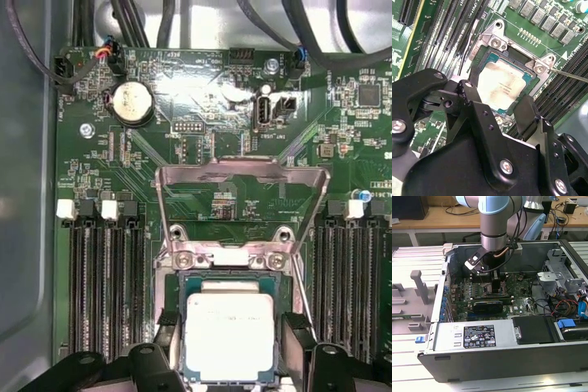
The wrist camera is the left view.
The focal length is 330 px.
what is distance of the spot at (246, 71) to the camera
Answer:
16.9 centimeters.
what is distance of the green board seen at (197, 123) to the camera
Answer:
16.9 centimeters.
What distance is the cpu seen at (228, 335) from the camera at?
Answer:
15.8 centimeters.
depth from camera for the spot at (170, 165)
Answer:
16.7 centimeters.
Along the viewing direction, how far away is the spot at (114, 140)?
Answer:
17.0 centimeters.
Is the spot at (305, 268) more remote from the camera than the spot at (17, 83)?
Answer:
Yes.
